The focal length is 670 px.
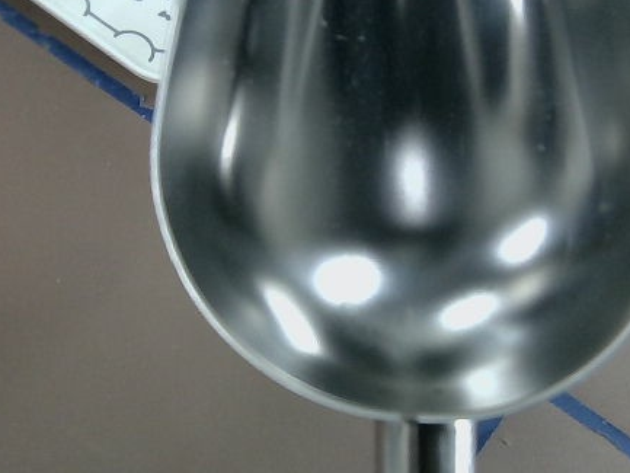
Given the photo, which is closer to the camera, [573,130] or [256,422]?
[573,130]

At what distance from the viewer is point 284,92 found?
15.2 centimetres

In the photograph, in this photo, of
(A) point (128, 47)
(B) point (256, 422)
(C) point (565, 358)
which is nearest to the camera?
(C) point (565, 358)

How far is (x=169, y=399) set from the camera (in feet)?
1.16

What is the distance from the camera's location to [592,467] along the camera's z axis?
0.35 m

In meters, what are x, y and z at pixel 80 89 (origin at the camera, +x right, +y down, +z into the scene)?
(-0.136, -0.086, 0.400)

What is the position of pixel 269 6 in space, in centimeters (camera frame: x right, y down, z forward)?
(-1.0, -5.2, 15.2)

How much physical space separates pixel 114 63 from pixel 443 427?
35.0 centimetres

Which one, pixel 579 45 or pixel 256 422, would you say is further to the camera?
pixel 256 422

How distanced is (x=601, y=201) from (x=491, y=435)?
241 millimetres

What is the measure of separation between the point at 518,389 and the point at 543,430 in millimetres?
255

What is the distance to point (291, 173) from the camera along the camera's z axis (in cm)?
15.0

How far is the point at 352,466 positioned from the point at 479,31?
0.847 feet

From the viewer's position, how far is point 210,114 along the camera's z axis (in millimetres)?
149

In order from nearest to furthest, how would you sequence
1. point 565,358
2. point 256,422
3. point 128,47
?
point 565,358
point 256,422
point 128,47

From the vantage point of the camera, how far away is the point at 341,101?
152mm

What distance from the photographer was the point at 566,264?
0.472ft

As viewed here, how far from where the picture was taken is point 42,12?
0.41 metres

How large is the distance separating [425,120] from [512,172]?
0.02m

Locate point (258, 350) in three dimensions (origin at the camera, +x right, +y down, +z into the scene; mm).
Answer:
(-11, 23, 135)

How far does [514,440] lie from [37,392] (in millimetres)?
249

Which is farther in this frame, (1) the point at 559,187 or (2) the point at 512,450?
(2) the point at 512,450

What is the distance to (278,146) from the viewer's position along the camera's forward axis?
151 mm
